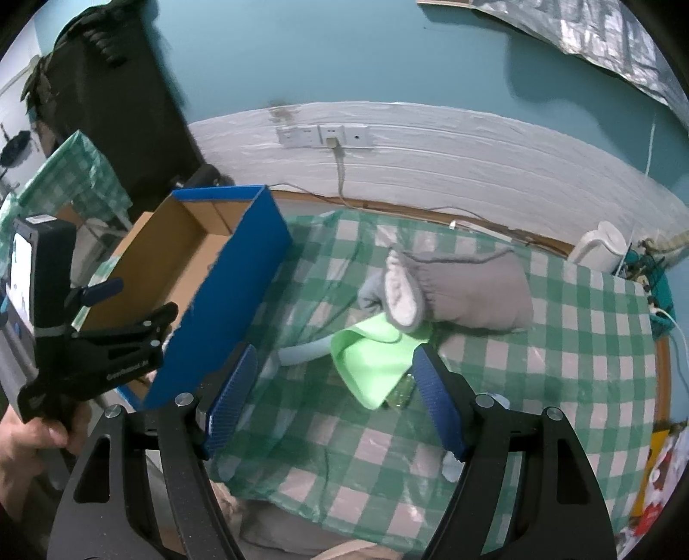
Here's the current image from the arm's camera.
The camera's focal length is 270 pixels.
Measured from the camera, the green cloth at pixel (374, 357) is 0.273 m away.
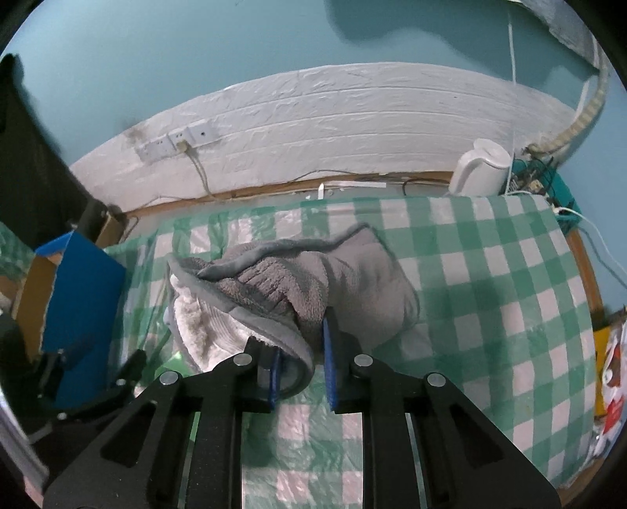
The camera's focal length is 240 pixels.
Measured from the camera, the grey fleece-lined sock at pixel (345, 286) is 0.151 m away.
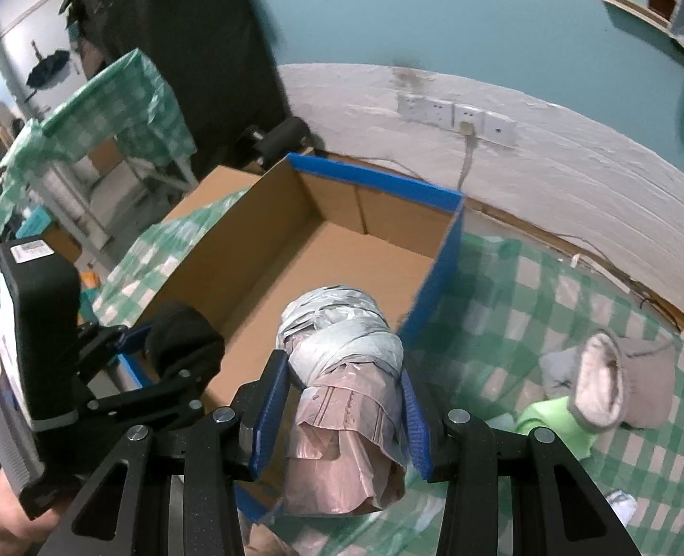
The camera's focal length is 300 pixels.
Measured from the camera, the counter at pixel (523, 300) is 0.281 m away.
